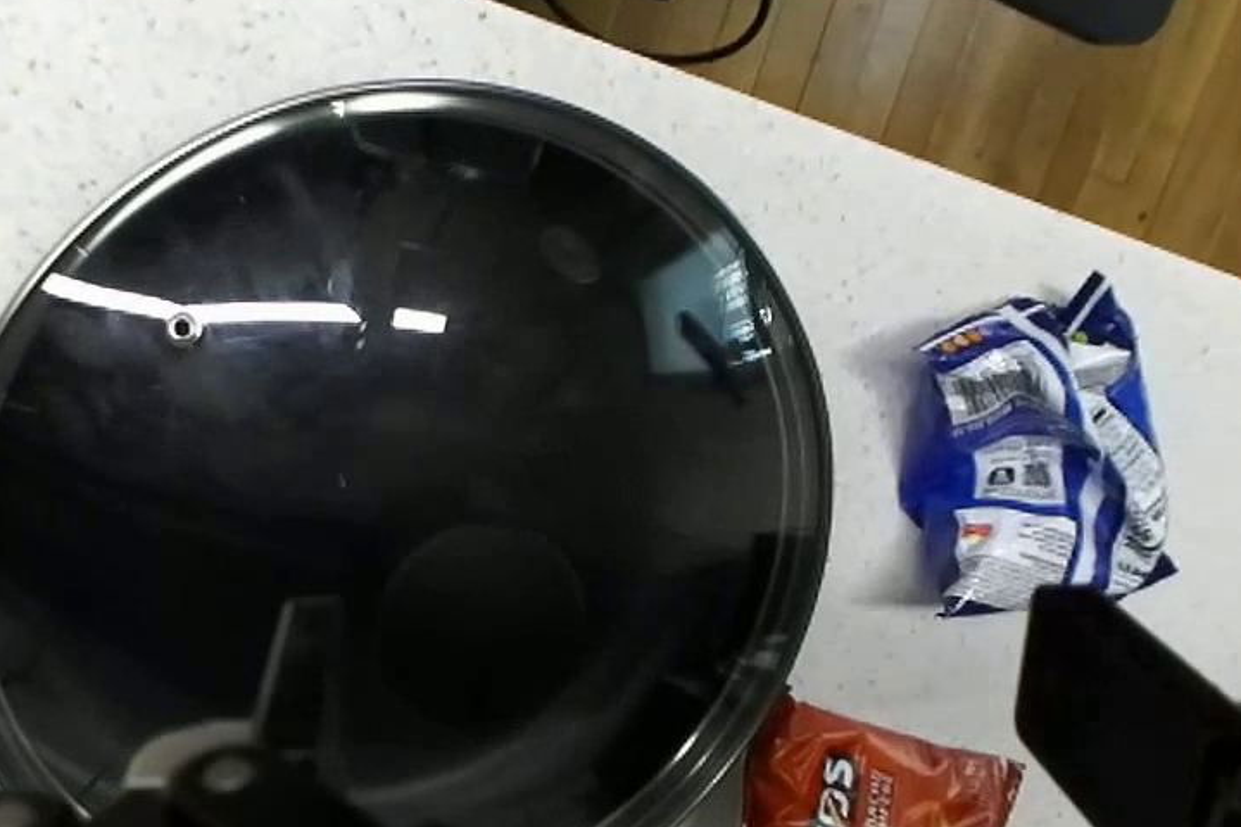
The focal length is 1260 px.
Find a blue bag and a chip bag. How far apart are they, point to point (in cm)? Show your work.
Blue bag: pixel (1031, 486), depth ≈ 47.7 cm
Chip bag: pixel (877, 810), depth ≈ 50.7 cm
Offset in the image plane ≈ 13.9 cm
Depth offset = 50.7 - 47.7 = 3.0 cm
Straight-line distance = sqrt(offset in the image plane^2 + depth offset^2) = sqrt(13.9^2 + 3.0^2) = 14.2 cm
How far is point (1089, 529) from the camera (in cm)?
47.4
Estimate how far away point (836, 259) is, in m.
0.47
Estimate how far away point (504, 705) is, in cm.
34.4
